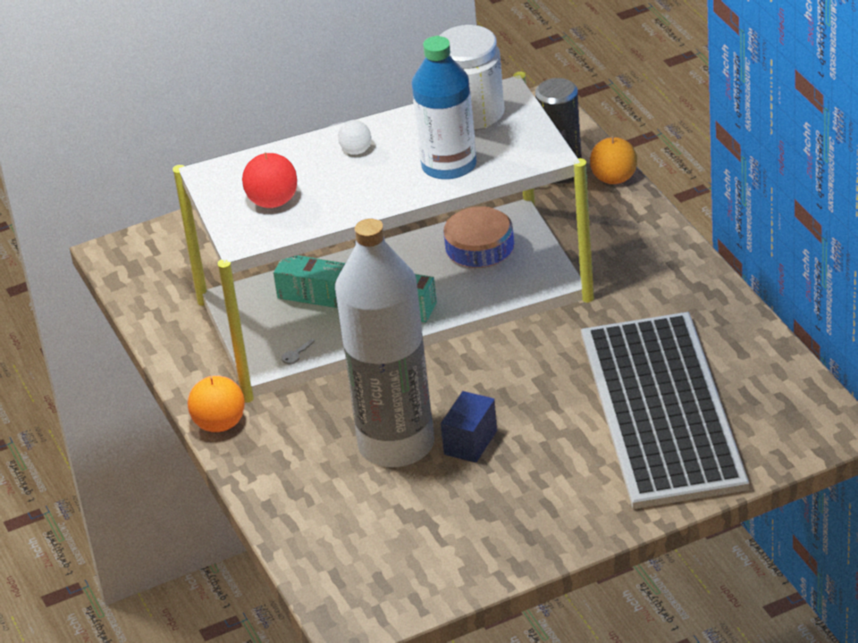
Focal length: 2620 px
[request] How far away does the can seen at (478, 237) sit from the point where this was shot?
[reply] approx. 10.4 feet
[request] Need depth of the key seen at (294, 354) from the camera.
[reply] approx. 10.1 feet
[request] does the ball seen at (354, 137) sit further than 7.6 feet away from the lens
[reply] yes
